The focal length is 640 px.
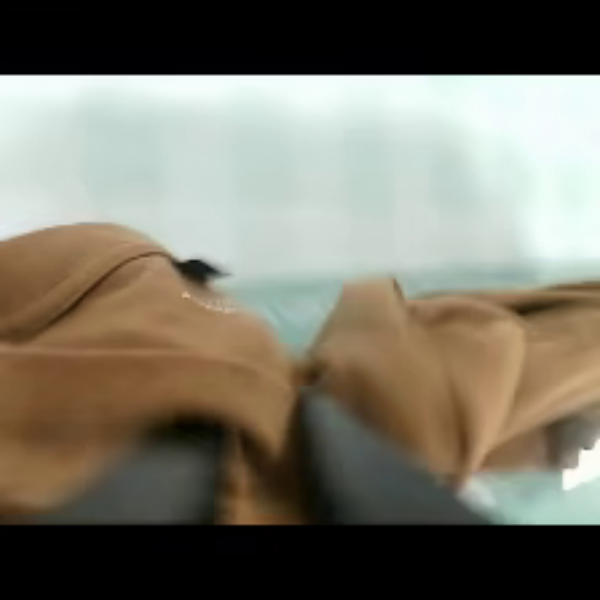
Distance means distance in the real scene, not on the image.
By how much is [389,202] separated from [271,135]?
9.1 cm

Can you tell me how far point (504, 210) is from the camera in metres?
0.457

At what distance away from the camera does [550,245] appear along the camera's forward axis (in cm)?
49.3

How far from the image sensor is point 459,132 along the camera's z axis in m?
0.426

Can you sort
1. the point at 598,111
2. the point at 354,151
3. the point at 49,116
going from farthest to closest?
the point at 598,111
the point at 354,151
the point at 49,116

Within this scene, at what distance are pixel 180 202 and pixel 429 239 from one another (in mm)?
177

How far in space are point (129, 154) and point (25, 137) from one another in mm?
45

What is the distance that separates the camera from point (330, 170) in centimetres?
35.9

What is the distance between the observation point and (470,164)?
17.05 inches

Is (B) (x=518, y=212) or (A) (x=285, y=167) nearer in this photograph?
(A) (x=285, y=167)

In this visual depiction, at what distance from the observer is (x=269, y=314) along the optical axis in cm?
33.5

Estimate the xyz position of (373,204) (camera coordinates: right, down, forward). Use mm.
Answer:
(55, -62, 379)

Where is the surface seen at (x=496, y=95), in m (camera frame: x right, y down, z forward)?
(0.152, -0.151, 0.450)

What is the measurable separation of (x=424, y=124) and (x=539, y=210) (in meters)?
0.137

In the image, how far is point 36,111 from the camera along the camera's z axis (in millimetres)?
265

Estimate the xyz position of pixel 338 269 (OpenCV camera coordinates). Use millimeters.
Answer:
(33, -23, 364)

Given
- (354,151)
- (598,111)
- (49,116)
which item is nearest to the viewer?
(49,116)

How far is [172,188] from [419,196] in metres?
0.171

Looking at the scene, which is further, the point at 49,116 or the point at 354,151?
the point at 354,151

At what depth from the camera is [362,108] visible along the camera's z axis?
1.224 feet

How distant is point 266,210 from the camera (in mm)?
333

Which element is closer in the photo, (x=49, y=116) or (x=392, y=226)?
(x=49, y=116)
